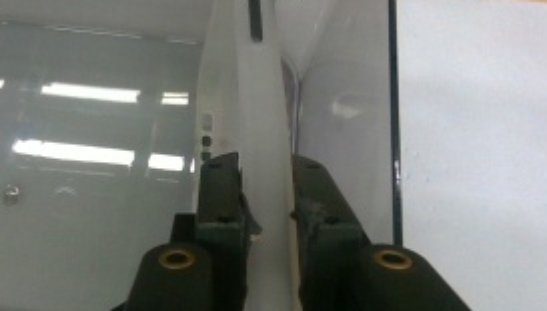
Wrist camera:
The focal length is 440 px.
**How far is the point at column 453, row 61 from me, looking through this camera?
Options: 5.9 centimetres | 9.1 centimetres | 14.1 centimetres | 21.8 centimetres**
21.8 centimetres

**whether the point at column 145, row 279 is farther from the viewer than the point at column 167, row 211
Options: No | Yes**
No

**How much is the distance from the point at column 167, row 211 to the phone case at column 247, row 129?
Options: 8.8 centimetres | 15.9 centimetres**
8.8 centimetres

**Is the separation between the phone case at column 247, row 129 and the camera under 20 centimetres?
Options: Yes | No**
Yes

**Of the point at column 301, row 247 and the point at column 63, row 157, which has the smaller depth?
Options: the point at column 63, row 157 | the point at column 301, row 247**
the point at column 301, row 247

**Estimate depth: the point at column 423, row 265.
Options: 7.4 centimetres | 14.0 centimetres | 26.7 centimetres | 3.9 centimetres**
7.4 centimetres

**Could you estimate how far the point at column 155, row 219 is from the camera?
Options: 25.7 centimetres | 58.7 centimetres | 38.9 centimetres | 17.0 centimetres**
17.0 centimetres

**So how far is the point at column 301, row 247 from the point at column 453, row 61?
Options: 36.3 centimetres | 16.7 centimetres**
16.7 centimetres

